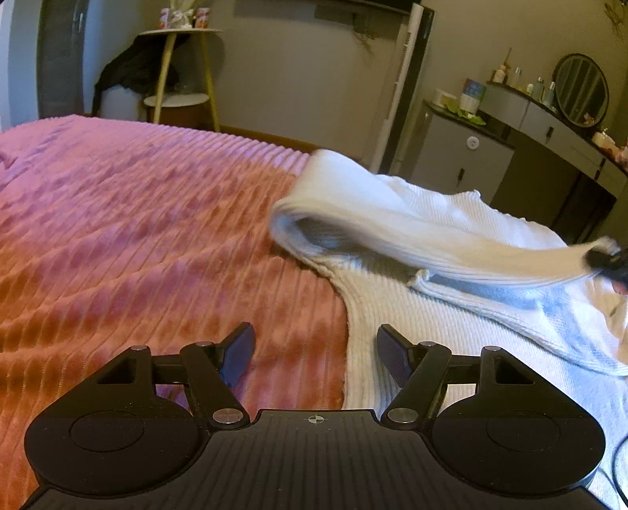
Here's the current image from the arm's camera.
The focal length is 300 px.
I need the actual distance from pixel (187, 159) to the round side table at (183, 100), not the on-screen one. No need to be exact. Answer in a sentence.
My estimate is 142 centimetres.
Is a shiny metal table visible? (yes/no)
no
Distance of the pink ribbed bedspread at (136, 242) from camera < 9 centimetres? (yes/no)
no
